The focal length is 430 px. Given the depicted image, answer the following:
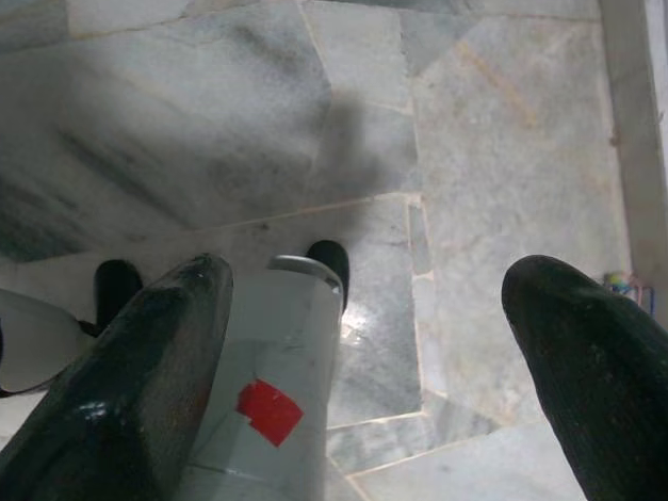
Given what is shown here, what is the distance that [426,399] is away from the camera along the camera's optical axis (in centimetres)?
66.1

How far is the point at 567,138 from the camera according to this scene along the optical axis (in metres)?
0.625

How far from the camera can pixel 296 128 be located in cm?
61.8

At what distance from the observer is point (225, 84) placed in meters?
0.614

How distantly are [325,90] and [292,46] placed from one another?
7.8 centimetres

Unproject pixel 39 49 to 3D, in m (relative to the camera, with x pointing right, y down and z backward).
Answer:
(-0.423, -0.289, -0.612)

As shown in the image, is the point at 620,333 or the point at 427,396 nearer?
the point at 620,333

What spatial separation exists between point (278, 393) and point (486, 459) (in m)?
0.664

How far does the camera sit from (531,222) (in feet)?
2.105

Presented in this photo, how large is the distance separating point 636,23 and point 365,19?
355 millimetres

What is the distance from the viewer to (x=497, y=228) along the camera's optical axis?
634mm

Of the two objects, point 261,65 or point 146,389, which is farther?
point 261,65

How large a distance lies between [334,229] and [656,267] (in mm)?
499

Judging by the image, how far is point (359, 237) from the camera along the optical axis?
2.084ft

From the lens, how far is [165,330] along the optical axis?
66mm

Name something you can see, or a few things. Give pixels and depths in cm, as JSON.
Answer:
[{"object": "marble floor", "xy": [247, 115], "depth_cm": 61.7}]

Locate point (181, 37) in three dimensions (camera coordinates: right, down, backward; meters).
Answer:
(-0.219, -0.306, -0.612)

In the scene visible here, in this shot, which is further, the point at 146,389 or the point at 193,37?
the point at 193,37
